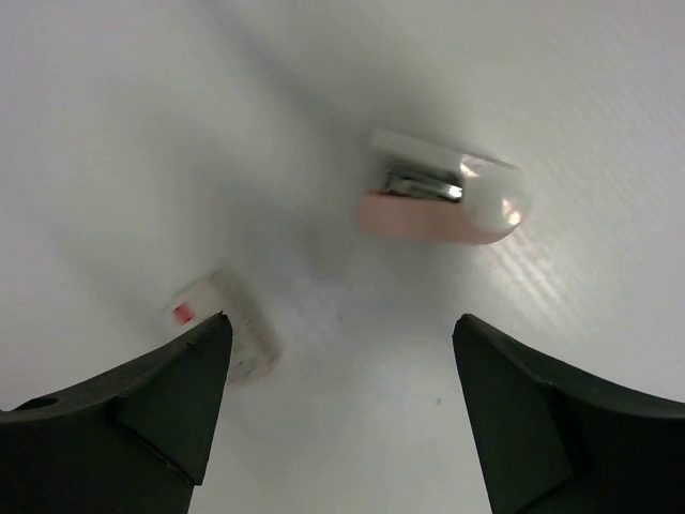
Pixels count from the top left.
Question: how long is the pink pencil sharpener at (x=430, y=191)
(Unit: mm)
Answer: Approximately 56 millimetres.

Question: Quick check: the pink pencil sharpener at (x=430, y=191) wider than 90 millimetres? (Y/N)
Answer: N.

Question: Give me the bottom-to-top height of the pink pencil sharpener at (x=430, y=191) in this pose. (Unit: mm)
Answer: Approximately 25 millimetres.

